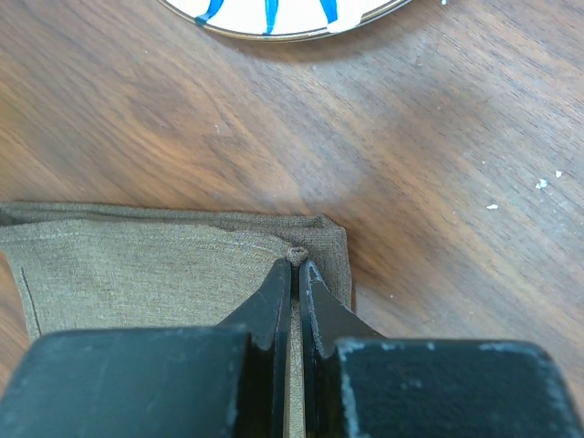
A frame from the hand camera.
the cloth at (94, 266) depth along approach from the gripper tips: 0.039 m.
